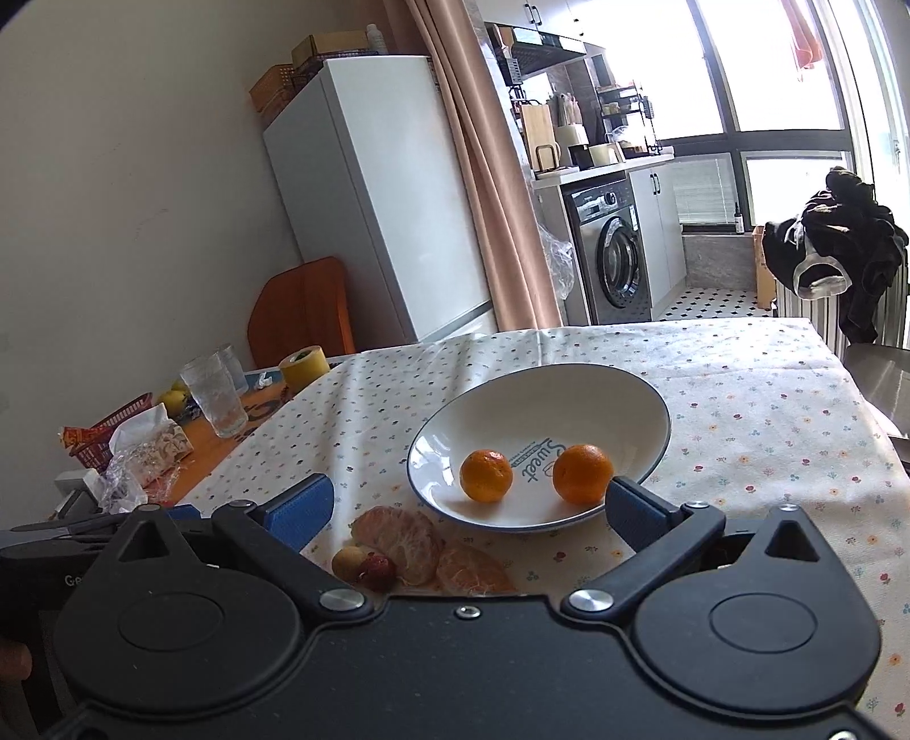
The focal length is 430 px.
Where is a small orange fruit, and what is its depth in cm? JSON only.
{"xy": [484, 476], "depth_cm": 30.0}
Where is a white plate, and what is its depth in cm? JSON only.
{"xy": [526, 414], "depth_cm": 39.4}
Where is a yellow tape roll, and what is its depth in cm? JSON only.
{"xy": [305, 366], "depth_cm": 65.6}
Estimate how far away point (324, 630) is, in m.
0.049
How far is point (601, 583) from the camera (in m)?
0.061
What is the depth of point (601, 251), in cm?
175.3
